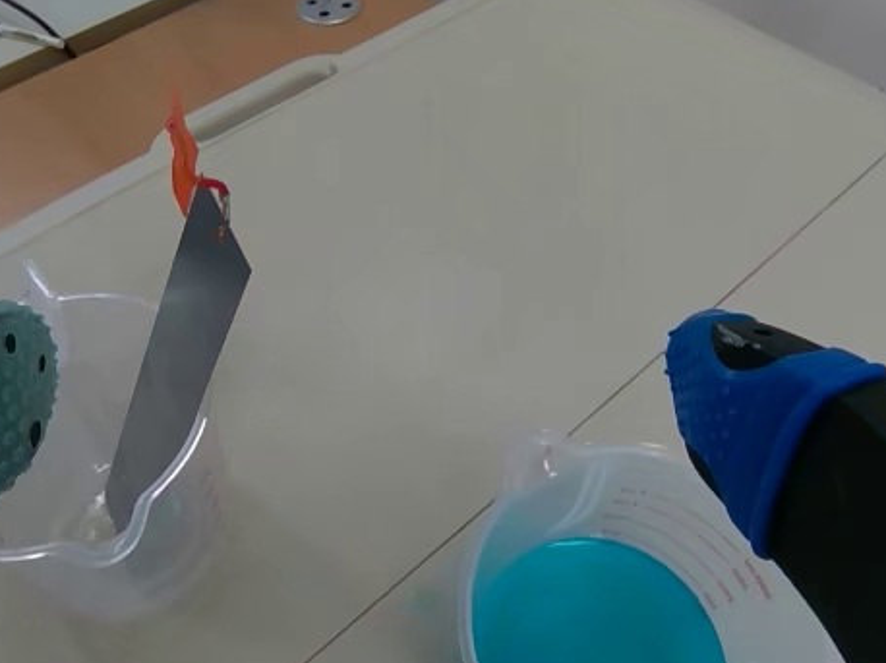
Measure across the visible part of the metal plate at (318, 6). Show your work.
Real size ~ 7.3 cm
Edge pixels: (298, 6), (360, 6)
Apparent size = 360 - 298 = 62 px
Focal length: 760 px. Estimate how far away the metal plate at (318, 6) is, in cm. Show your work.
Depth = focal length * real size / apparent size = 760 * 7.3 / 62 = 89.5 cm
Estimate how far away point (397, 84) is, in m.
0.443
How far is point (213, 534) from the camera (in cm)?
28.0
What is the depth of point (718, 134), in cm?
41.1
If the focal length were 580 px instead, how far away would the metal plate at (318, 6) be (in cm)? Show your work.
Depth = focal length * real size / apparent size = 580 * 7.3 / 62 = 68.3 cm
